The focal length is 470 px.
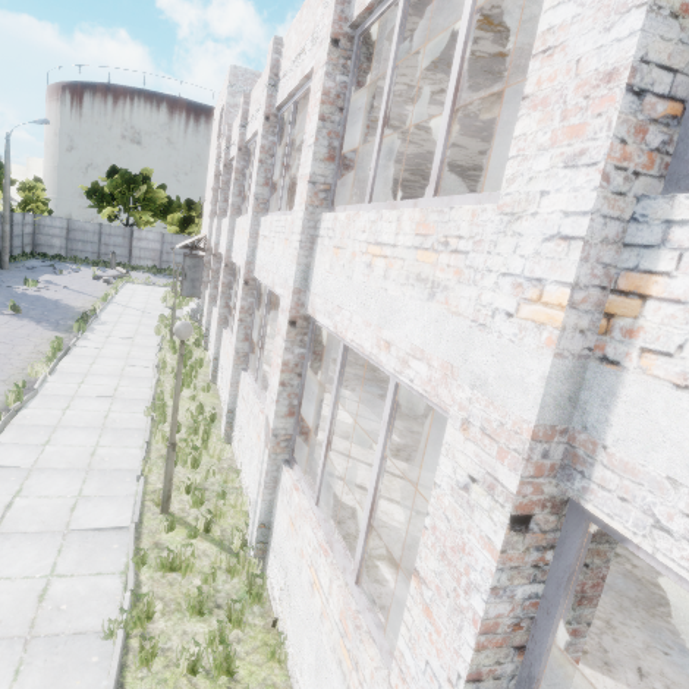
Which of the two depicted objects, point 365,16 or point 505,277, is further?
point 365,16

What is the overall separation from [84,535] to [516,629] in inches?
274

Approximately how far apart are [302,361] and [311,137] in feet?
9.74

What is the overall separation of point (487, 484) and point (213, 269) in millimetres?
17818

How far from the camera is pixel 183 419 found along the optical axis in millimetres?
11995

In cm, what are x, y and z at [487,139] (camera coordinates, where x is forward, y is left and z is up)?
(1116, -324, 473)

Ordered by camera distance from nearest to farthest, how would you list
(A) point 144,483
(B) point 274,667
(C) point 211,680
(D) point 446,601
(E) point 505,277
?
1. (E) point 505,277
2. (D) point 446,601
3. (C) point 211,680
4. (B) point 274,667
5. (A) point 144,483

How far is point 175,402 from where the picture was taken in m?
7.61

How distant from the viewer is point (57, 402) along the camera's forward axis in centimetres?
1154

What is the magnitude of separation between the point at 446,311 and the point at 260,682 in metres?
4.97

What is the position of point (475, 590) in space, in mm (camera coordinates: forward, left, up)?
(2411, -635, -1211)

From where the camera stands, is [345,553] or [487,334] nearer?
[487,334]

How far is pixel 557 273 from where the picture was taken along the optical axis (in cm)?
210

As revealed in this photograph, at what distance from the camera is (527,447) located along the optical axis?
7.15 ft

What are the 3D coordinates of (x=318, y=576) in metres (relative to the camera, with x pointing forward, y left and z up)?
(4.97, 0.29, -2.45)

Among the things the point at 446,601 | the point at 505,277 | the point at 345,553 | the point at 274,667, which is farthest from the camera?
the point at 274,667

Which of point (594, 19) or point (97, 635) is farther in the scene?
point (97, 635)

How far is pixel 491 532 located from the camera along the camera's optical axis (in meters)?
2.34

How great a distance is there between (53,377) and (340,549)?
1194 cm

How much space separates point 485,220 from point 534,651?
232cm

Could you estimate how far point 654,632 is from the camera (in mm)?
5938

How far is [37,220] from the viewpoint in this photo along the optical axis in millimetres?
41098

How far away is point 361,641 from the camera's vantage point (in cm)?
395
